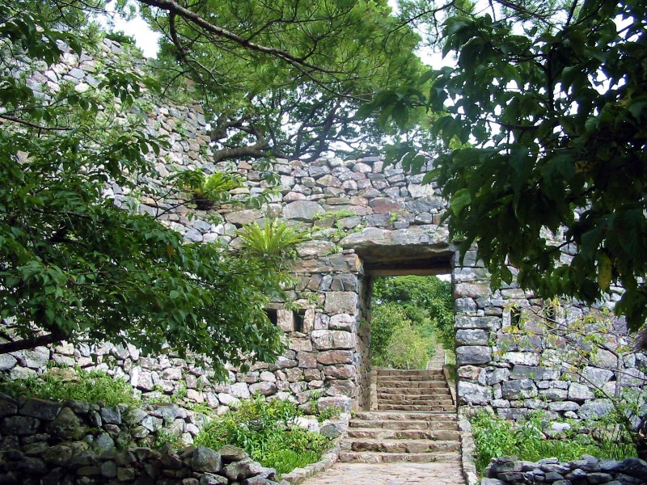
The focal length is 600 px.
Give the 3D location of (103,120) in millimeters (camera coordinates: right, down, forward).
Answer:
(-2425, -1339, 6566)

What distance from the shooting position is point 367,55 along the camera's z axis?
13.4 ft

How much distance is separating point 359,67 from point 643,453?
12.4 feet

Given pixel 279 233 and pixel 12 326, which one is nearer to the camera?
pixel 12 326

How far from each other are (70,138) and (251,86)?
1.52m

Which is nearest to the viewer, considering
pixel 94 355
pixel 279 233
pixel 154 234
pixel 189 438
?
pixel 154 234

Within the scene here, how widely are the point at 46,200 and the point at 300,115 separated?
948 cm

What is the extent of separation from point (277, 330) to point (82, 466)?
1.76m

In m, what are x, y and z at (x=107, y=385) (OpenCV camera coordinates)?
(-2.01, 1.33, 5.55)

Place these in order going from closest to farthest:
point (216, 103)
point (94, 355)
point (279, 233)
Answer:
point (94, 355), point (216, 103), point (279, 233)

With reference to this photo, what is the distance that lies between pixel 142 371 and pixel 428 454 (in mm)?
3062

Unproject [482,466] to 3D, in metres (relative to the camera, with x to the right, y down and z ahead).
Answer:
(1.39, 1.95, 5.21)

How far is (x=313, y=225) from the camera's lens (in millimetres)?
7672

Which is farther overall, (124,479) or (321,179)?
(321,179)

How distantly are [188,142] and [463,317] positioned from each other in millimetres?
4272

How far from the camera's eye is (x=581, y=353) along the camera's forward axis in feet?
20.2

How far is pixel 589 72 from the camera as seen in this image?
218cm

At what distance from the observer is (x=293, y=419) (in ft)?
20.9

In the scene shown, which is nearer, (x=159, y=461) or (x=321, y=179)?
(x=159, y=461)

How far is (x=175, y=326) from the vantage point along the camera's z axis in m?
3.21

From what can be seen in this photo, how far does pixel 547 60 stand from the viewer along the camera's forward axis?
7.50 ft

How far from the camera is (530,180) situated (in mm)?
2041

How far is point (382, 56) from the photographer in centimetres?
413
